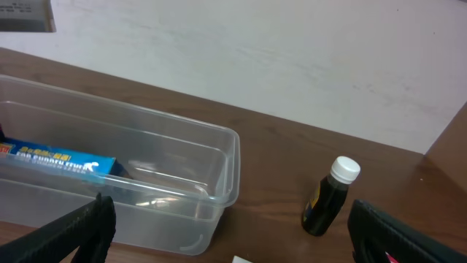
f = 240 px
The side of the gripper that the white cap located at (346, 167) is on is the right.
The side offset from the fingertips to the dark bottle located at (323, 207) works out to 116 mm to the right.
The fingertips would come level with the white cap located at (346, 167) after a forward move of 164 mm.
